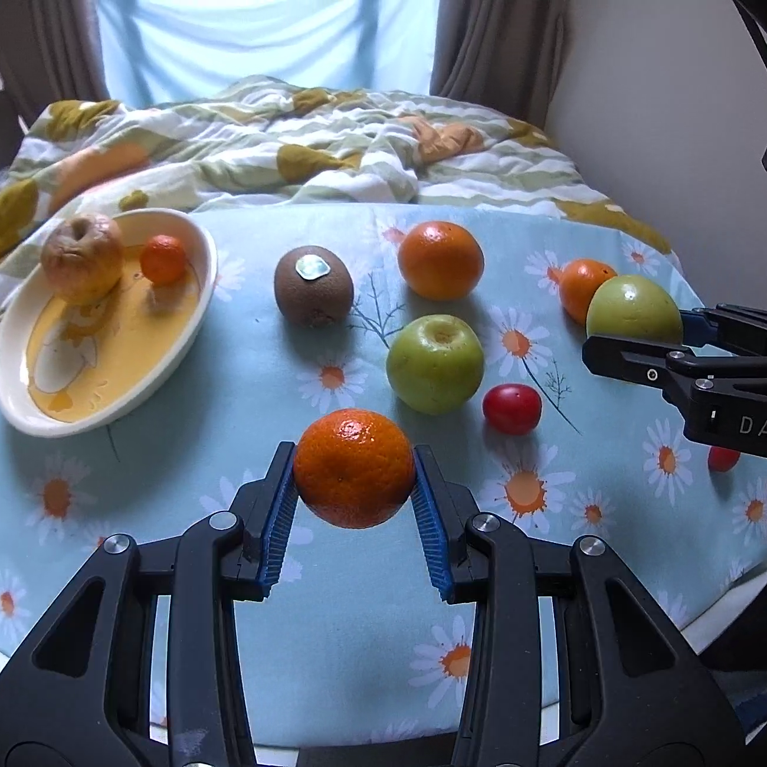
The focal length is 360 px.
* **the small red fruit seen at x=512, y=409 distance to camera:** 19 centimeters
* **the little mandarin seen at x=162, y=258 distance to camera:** 22 centimeters
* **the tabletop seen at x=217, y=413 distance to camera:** 20 centimeters
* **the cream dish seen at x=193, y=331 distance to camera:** 19 centimeters
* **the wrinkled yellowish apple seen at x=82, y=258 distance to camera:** 19 centimeters
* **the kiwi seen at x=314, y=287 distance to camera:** 21 centimeters
